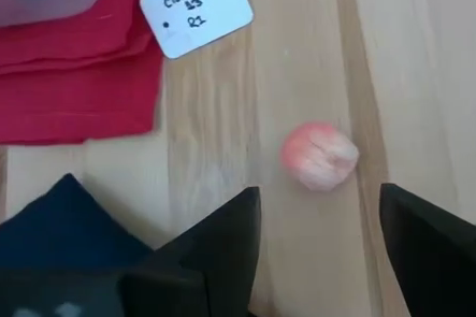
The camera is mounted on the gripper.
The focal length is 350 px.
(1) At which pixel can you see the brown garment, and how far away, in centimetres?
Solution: not in this picture
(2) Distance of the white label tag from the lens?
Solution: 17.6 cm
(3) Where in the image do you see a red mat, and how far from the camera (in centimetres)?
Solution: (35, 83), 18.0 cm
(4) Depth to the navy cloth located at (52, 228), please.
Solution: 15.8 cm
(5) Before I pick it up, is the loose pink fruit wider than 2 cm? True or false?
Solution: true
